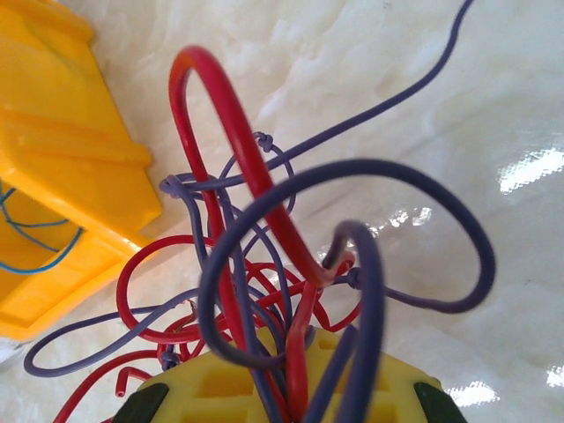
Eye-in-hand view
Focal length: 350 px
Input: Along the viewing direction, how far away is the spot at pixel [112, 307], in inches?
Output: 8.4
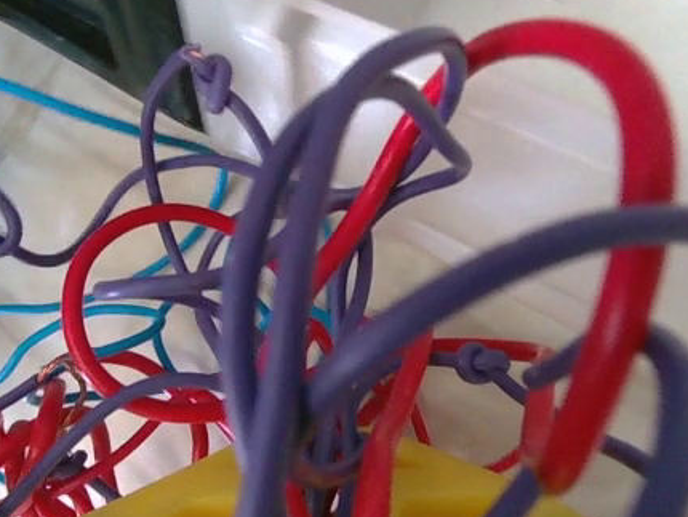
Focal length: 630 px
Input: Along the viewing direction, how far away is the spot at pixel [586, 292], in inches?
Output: 4.0
